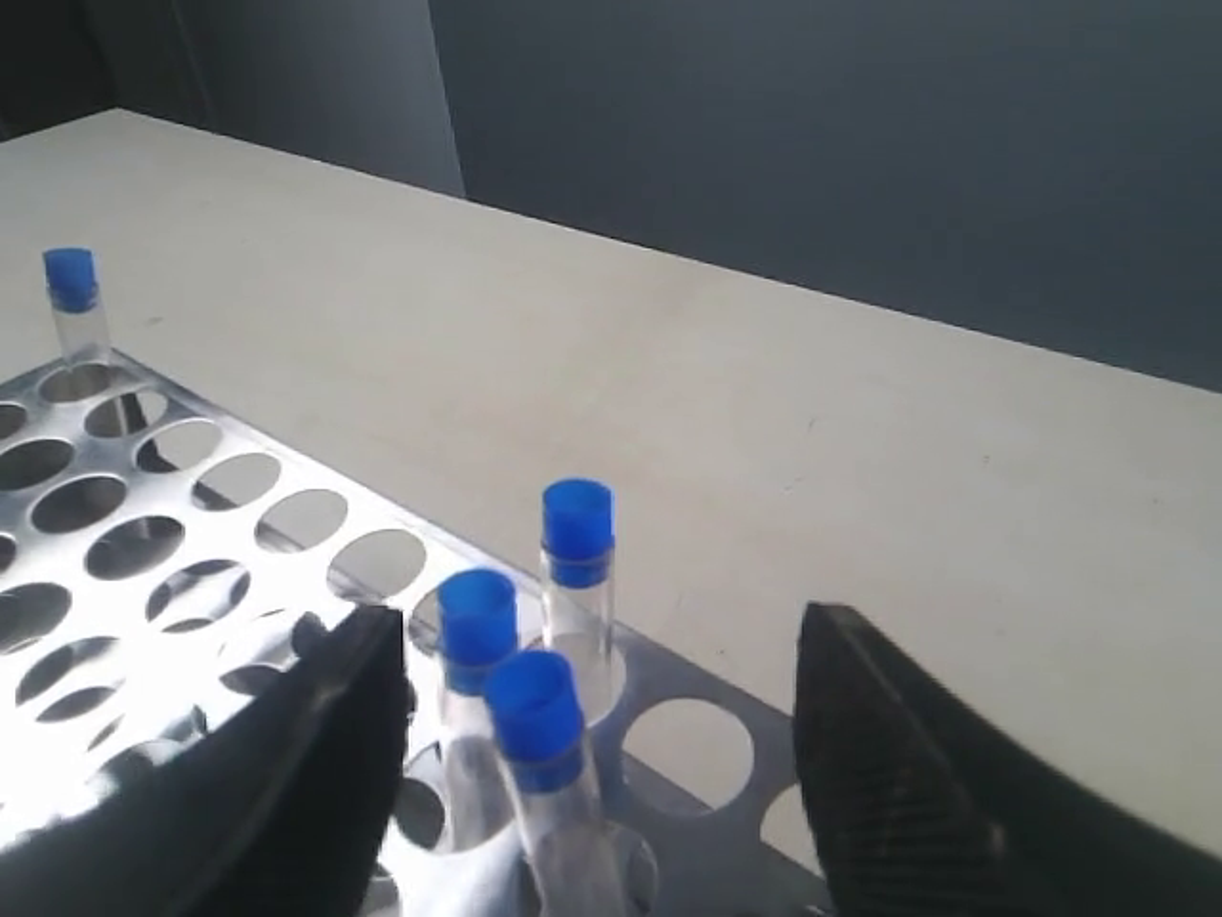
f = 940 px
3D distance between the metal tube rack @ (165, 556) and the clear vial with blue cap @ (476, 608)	10cm
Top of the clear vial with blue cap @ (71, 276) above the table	12cm
